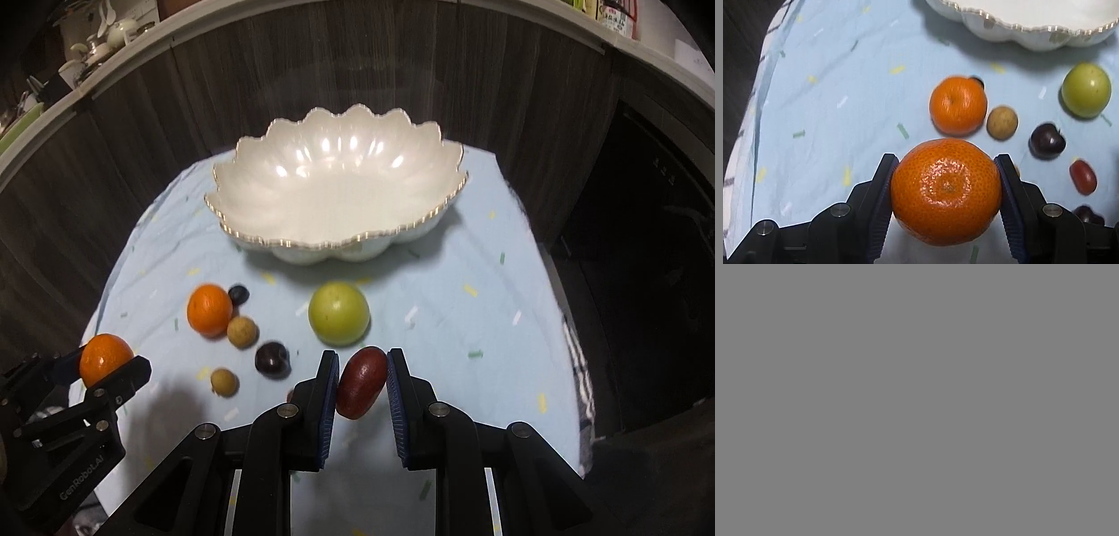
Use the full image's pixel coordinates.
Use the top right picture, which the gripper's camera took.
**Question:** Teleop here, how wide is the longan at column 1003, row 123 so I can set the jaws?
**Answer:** 2.6 cm wide.

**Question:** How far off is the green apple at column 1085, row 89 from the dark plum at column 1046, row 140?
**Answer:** About 5.6 cm.

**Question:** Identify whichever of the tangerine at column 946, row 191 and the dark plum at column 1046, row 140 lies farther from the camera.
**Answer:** The dark plum, by depth.

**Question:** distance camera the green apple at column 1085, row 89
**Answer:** Roughly 20.4 cm from the viewpoint.

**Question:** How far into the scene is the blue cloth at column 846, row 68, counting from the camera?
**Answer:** Approximately 26.2 cm.

